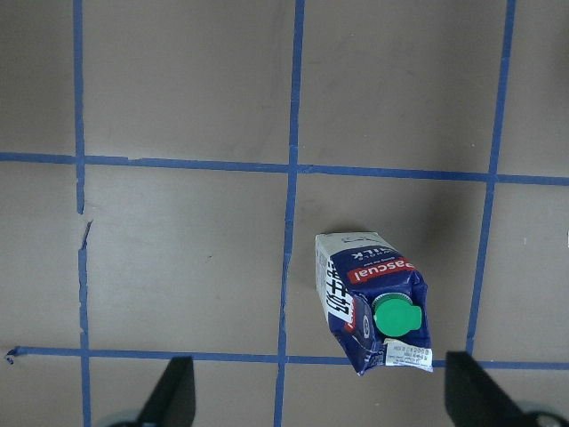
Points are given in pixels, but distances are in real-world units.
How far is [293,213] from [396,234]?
128 millimetres

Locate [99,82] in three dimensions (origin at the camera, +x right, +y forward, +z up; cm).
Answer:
(-20.9, 46.1, 14.6)

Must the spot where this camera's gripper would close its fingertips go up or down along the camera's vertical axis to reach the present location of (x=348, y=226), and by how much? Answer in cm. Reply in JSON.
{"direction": "up", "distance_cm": 4.2}

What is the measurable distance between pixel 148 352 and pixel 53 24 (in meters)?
0.39

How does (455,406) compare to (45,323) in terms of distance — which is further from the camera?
(45,323)

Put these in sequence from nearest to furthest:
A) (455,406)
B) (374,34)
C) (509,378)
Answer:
(455,406)
(374,34)
(509,378)

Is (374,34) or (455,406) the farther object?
(374,34)

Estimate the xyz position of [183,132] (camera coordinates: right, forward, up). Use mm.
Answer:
(-117, 473, 92)

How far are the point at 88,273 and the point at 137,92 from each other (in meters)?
0.22

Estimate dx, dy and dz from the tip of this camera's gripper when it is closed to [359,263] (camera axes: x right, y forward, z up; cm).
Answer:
(5.0, 19.1, 1.5)

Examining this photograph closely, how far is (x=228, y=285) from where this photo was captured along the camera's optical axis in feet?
1.65

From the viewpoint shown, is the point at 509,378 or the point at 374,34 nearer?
the point at 374,34

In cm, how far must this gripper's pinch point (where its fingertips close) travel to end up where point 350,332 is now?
20.1

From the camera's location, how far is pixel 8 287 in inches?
19.48

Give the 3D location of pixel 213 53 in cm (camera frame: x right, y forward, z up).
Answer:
(-8.1, 46.0, 17.8)

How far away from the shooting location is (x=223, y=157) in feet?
1.57

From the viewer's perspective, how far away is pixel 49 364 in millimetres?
513

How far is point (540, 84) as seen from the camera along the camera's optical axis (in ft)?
1.56

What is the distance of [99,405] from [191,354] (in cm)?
13.8

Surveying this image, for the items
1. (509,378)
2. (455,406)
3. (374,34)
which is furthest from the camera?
(509,378)

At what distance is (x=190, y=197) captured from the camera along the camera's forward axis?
1.591 feet

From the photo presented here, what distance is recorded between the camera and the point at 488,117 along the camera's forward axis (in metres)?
0.48

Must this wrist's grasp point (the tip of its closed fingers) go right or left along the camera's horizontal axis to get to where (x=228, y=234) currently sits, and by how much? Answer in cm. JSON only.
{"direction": "left", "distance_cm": 8.1}

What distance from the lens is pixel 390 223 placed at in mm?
498

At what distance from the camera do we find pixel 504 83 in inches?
18.69

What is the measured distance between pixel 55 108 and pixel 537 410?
0.71m

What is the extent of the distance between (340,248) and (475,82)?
25.7 cm
